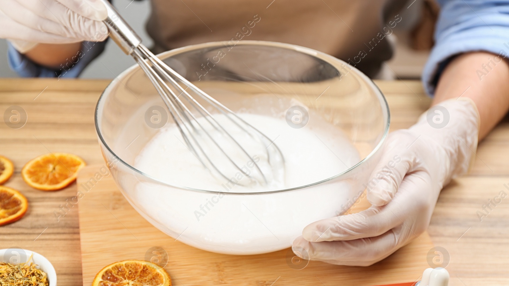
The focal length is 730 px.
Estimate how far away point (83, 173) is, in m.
0.703
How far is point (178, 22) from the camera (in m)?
0.874
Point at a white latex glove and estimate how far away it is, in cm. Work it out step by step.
Pixel: (400, 188)
Edge pixels: (329, 261), (476, 109)
Span in pixels = sqrt((476 - 329)**2 + (261 - 109)**2) = 211 px
Actual span ~ 17.7 cm
Distance = focal length * actual span / span in pixels = 730 * 17.7 / 211 = 61.2 cm
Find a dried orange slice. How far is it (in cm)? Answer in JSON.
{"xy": [131, 285], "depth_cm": 58.2}
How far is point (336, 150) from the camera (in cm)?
66.3
